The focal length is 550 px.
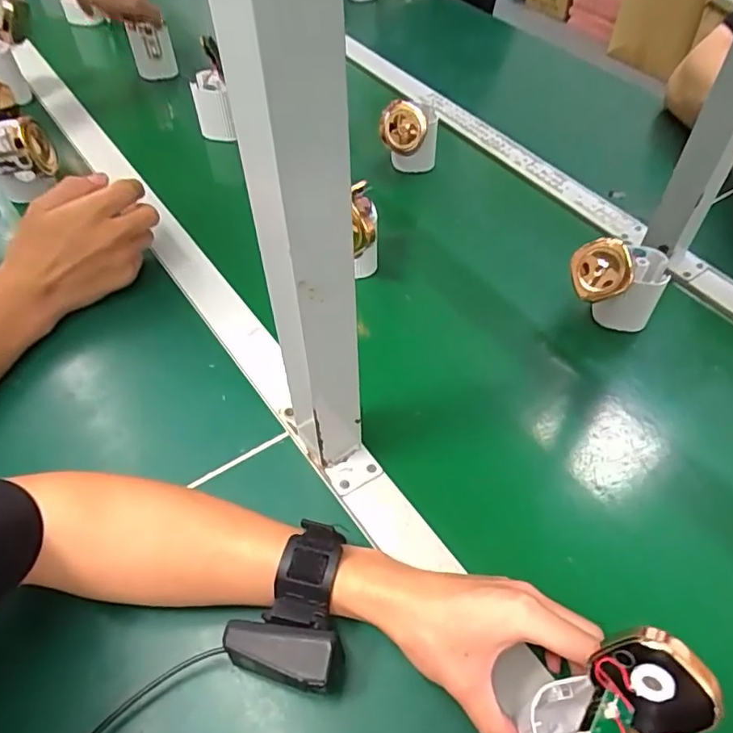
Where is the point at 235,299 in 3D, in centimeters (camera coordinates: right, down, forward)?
(-12.5, -6.2, 55.9)

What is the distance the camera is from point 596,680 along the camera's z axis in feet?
0.82

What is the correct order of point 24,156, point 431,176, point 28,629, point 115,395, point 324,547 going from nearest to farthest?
point 324,547 → point 28,629 → point 115,395 → point 24,156 → point 431,176

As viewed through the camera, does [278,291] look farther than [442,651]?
Yes

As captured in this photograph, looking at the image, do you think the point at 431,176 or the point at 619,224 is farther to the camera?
the point at 431,176

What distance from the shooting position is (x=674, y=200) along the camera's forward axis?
0.55 m

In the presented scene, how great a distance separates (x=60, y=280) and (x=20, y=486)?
0.784 feet

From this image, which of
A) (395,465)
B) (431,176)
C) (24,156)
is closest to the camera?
(395,465)

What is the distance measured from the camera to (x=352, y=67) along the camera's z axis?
92.3 cm

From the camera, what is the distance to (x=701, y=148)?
1.685 feet

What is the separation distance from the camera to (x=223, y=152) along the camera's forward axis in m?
0.80

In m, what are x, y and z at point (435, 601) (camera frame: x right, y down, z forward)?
(0.041, 0.137, 0.307)

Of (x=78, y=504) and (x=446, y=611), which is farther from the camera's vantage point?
(x=78, y=504)

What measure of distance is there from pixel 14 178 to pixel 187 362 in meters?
0.35

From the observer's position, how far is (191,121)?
835 millimetres

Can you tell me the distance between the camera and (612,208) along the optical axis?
0.67 metres

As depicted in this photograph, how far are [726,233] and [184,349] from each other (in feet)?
2.15

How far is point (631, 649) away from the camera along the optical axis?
0.790 feet

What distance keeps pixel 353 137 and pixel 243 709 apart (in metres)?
0.80

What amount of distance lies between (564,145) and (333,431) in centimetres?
84.0

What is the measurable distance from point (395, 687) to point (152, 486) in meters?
0.20

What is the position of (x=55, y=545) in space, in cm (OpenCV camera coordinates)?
(-17.8, 10.5, 32.7)

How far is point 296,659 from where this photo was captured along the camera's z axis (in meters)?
0.30
